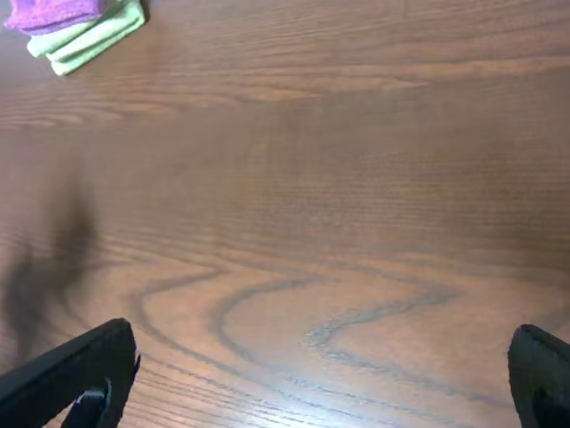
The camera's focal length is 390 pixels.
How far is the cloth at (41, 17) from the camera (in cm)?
54.3
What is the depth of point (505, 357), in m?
0.243
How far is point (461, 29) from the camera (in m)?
0.346
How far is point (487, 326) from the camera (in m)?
0.253
